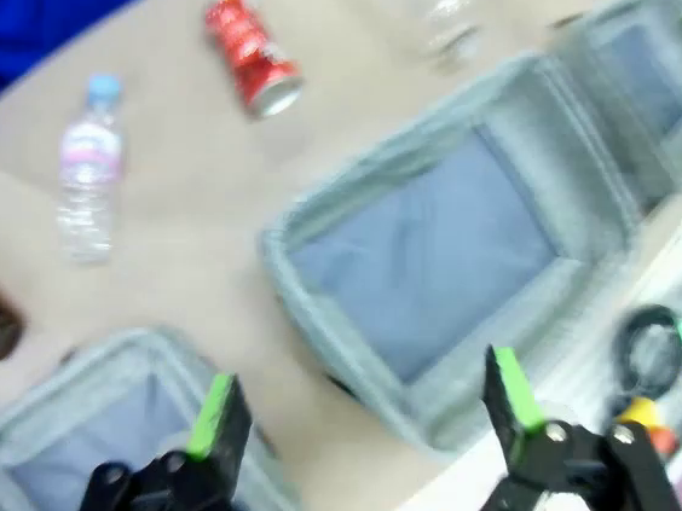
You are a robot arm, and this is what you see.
Along the viewing direction, how far away is the red can seen at (252, 56)? Answer in a sentence.
=> From the viewpoint of this photo, the red can seen at (252, 56) is 36.5 centimeters away.
is the point at (400, 370) closer than 70 centimeters to the camera
Yes or no?
=> yes
How far away from the viewer does the point at (48, 343) sit? Answer in a sentence.
=> The camera depth at the point at (48, 343) is 33.6 centimeters.
Give me the depth of the point at (480, 185). Answer in a sentence.
=> The point at (480, 185) is at a depth of 41.2 centimeters.
